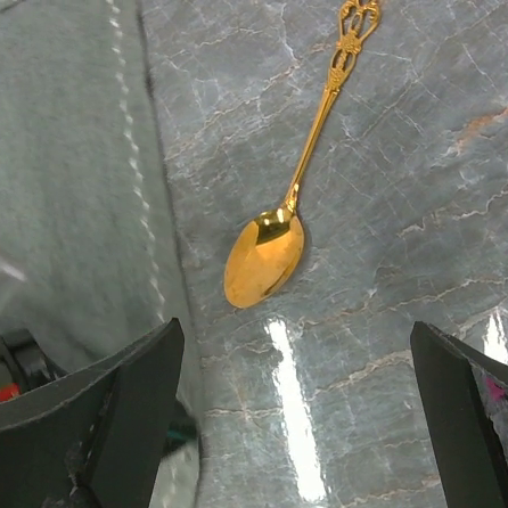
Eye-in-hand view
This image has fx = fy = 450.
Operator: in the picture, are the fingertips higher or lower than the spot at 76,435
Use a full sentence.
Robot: In the picture, the fingertips appear higher than the spot at 76,435.
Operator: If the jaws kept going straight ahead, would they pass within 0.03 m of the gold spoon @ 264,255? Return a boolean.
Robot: false
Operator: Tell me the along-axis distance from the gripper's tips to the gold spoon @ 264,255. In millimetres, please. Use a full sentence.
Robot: The remaining forward travel before the fingers are even with the gold spoon @ 264,255 is 93 mm.
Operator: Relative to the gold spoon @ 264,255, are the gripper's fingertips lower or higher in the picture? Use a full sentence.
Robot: The gripper's fingertips are lower in the picture.
